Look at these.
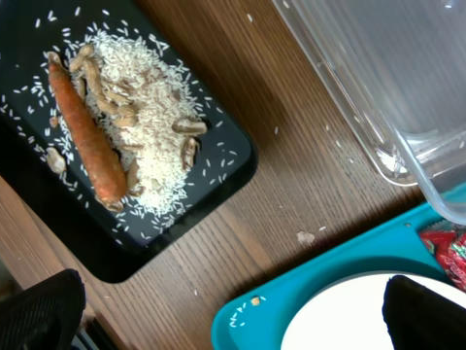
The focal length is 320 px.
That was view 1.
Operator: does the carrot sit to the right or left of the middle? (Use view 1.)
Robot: left
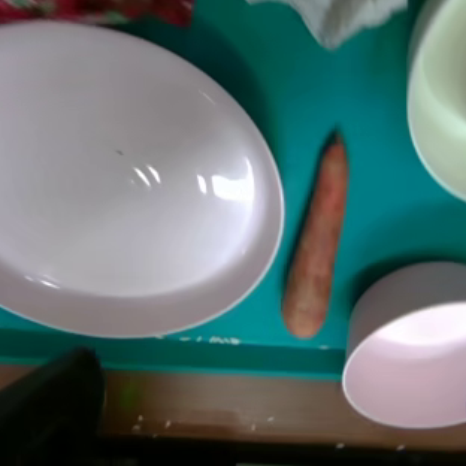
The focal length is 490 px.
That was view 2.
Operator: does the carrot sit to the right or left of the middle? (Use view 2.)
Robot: right
